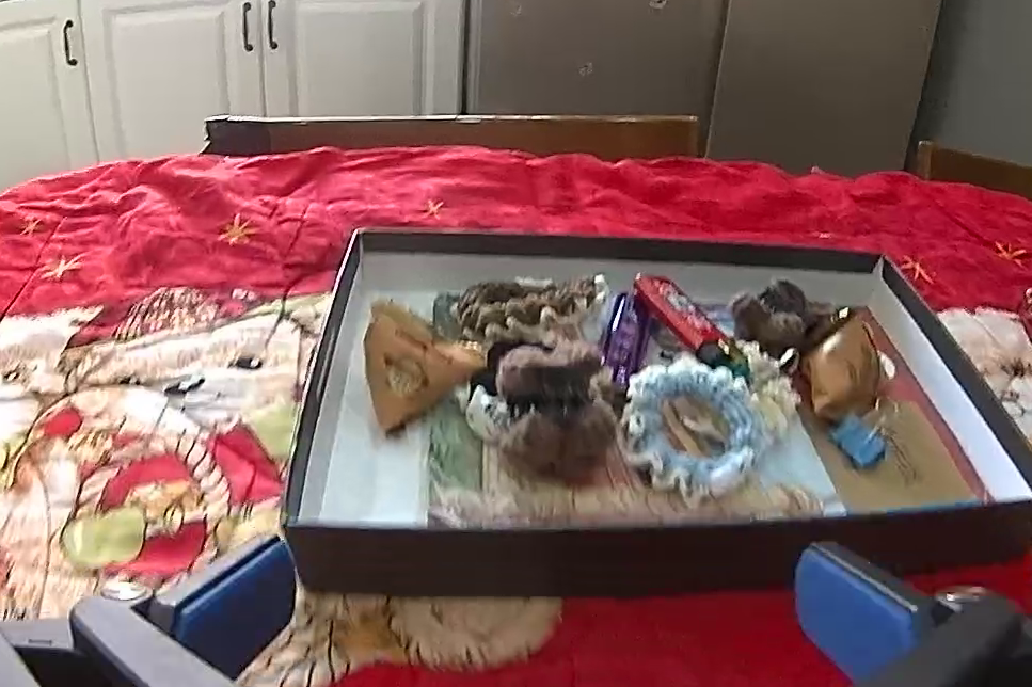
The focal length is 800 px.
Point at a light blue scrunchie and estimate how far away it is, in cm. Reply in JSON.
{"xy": [678, 472], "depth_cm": 31.9}
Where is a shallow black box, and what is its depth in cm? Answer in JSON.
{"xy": [351, 533], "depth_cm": 25.6}
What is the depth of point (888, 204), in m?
0.618
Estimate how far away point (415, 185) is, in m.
0.552
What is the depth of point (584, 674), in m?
0.259
